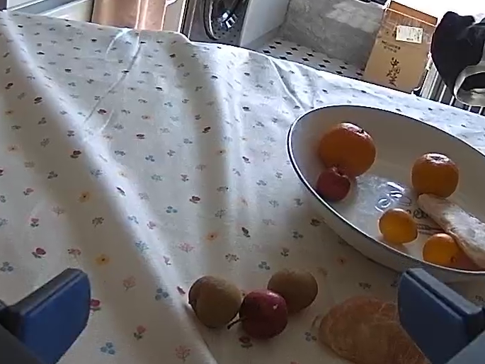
[request] How far is the small red fruit at (x=265, y=313) from the white bowl at (x=309, y=131)? Reply in plain English.
[reply] Between the small red fruit at (x=265, y=313) and the white bowl at (x=309, y=131), the distance is 185 millimetres.
[request] What's the minimum gripper opening that fits around the small red fruit at (x=265, y=313)? Reply in plain English.
[reply] From the image, the width of the small red fruit at (x=265, y=313) is estimated at 25 millimetres.
[request] Estimate the camera's range to the small red fruit at (x=265, y=313). Reply in plain English.
[reply] In this image, the depth of the small red fruit at (x=265, y=313) is roughly 262 millimetres.
